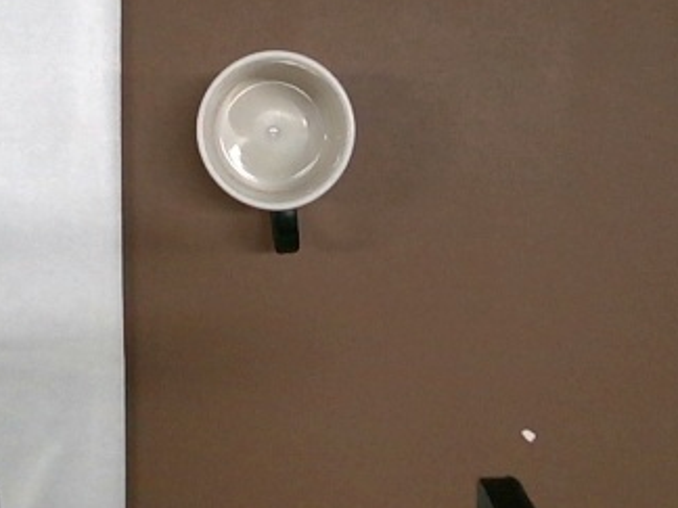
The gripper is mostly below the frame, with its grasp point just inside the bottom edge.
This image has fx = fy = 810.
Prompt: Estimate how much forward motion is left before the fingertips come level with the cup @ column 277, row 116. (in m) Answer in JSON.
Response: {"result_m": 0.414}

